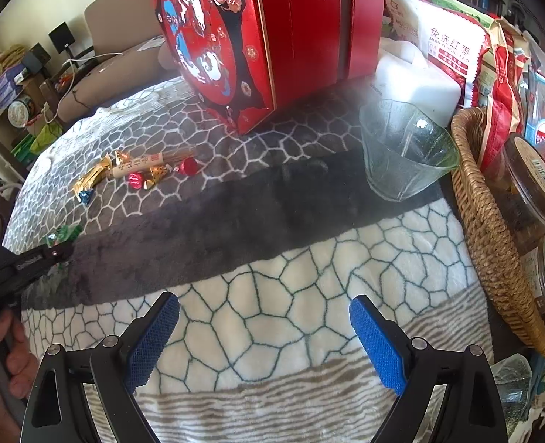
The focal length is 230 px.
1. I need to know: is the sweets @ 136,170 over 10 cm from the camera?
yes
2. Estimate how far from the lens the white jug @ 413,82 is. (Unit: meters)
0.177 m
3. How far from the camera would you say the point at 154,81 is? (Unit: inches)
29.2 in
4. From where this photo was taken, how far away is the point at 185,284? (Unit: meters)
0.184 m
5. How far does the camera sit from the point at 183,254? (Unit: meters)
0.198 m
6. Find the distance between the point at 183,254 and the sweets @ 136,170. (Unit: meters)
0.132 m
